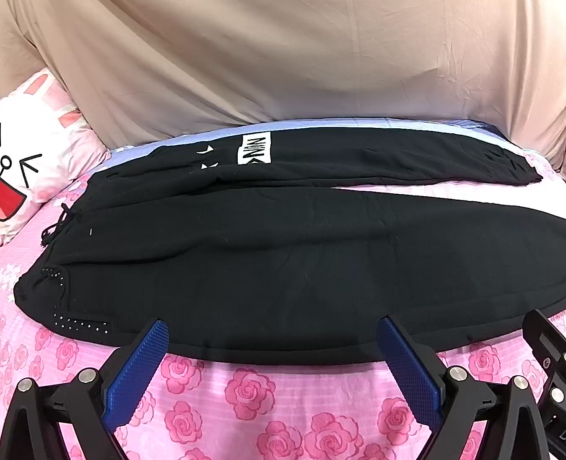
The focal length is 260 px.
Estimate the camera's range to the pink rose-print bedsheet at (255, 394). Its depth is about 15.4 cm.
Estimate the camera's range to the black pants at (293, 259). Its depth is about 23.6 cm.
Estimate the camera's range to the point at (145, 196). Its depth is about 33.3 cm.
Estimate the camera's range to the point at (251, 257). Its depth is about 24.2 cm.
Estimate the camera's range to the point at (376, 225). Its depth is about 25.4 cm.
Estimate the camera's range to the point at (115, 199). Its depth is about 33.4 cm.
